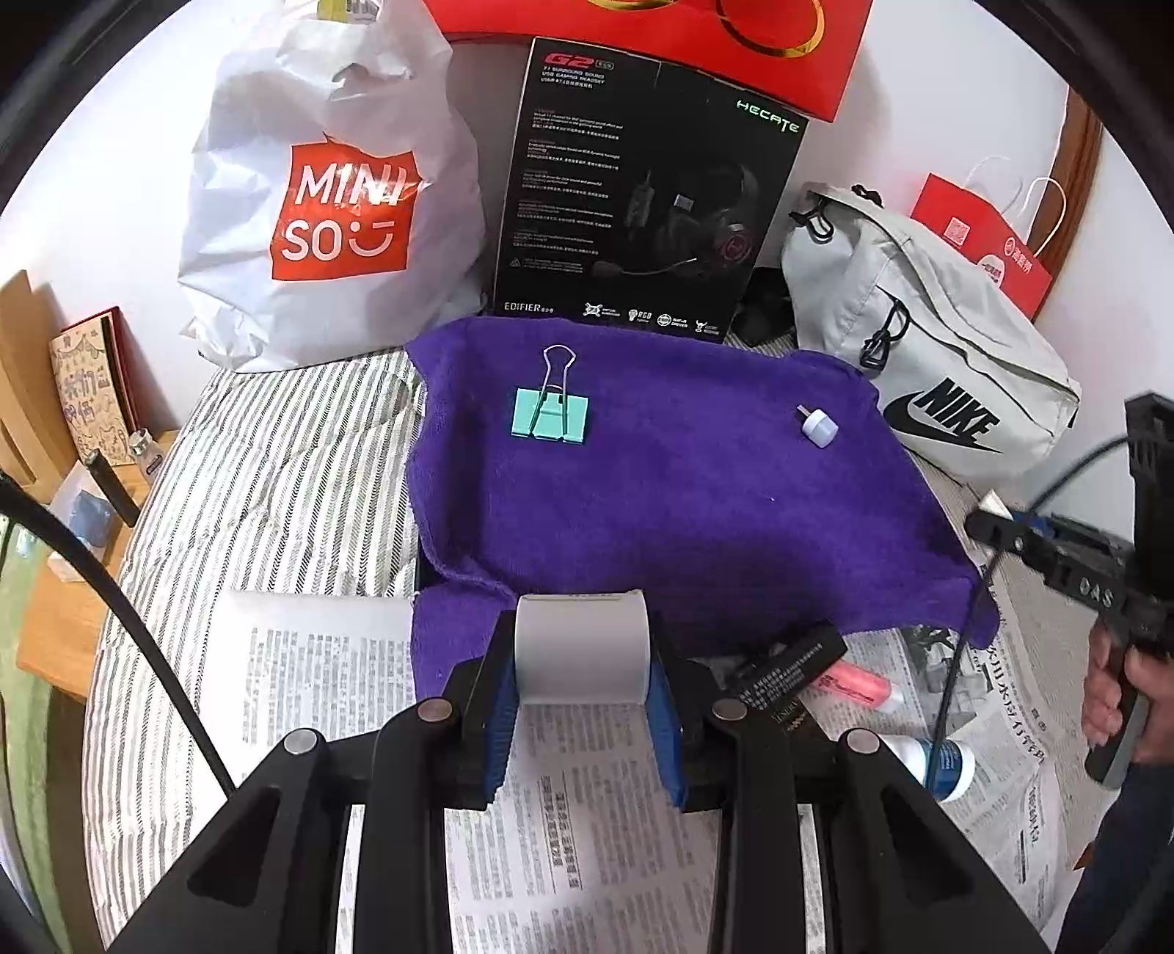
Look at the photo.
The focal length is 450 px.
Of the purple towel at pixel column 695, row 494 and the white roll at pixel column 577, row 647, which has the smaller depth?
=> white roll
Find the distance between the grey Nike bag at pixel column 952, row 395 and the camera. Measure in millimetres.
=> 286
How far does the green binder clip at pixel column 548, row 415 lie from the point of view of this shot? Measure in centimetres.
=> 25.2
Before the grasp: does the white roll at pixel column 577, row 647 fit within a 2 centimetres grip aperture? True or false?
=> false
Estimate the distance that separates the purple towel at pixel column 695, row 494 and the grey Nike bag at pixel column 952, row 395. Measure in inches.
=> 11.0
